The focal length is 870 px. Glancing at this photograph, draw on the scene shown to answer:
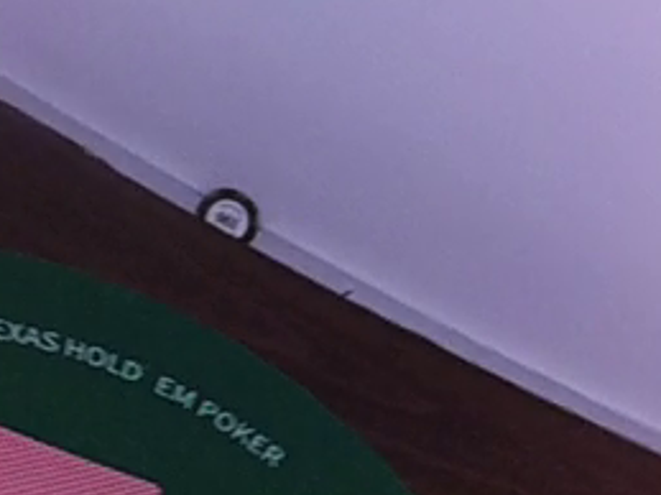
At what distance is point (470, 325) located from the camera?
574 millimetres

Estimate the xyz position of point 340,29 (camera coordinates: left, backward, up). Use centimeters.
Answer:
(-0.4, -45.8, 11.7)

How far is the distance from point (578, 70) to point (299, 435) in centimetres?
24.3

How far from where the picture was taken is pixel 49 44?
49.8 centimetres

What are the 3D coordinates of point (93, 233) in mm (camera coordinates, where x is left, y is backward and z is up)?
(130, -465, 6)

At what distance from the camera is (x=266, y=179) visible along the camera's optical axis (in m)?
0.531

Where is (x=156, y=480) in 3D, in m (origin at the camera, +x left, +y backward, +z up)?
(0.082, -0.388, -0.108)

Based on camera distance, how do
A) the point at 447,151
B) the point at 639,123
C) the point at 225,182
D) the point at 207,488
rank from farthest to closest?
the point at 225,182 > the point at 447,151 > the point at 639,123 > the point at 207,488

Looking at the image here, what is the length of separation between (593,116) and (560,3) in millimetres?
71

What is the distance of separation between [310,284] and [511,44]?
18.6cm

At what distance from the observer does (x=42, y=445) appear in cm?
37.0

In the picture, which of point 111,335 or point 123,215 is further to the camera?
point 123,215

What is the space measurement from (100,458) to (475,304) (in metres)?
0.277

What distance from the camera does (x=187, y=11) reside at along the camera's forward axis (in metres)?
0.468

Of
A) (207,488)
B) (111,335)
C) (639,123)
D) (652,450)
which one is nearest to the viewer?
(207,488)

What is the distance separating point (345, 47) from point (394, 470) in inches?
9.11

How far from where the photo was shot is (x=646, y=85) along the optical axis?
44.2cm

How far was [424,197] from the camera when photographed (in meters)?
0.518

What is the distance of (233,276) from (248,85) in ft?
0.359

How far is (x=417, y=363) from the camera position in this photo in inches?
20.49

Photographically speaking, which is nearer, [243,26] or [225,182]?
[243,26]

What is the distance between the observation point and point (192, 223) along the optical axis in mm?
507
